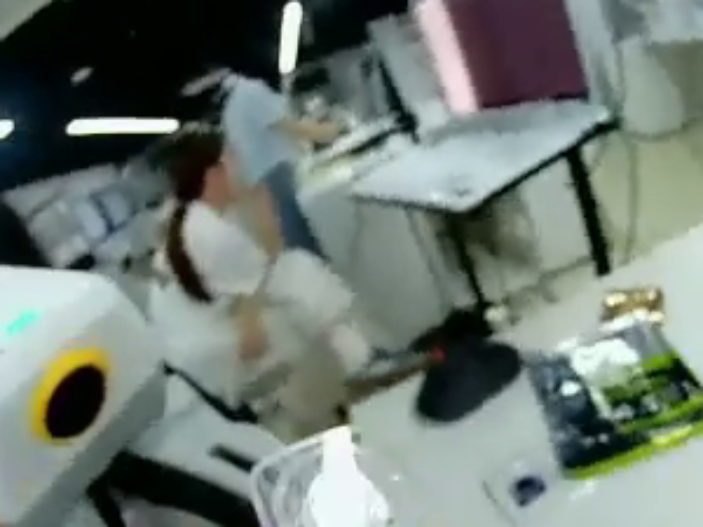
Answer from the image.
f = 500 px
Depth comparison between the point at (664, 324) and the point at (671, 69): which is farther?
The point at (671, 69)
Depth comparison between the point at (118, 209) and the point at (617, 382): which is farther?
The point at (118, 209)
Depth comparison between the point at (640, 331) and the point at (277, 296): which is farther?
The point at (277, 296)
